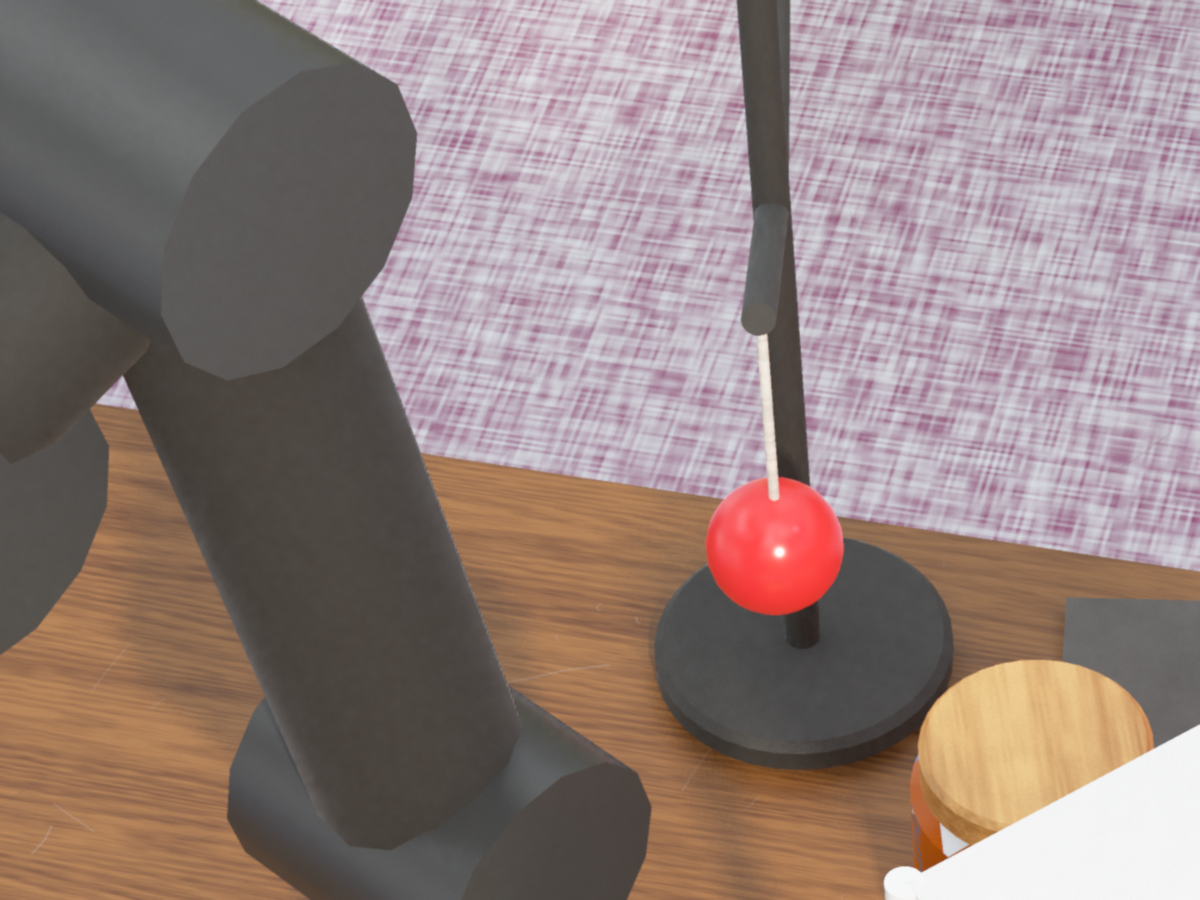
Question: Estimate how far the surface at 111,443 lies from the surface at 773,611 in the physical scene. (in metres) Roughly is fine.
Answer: 0.4 metres

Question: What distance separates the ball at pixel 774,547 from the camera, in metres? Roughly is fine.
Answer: 1.5 metres

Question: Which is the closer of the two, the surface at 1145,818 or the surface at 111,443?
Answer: The surface at 1145,818

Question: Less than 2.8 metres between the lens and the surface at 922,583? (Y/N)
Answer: Y

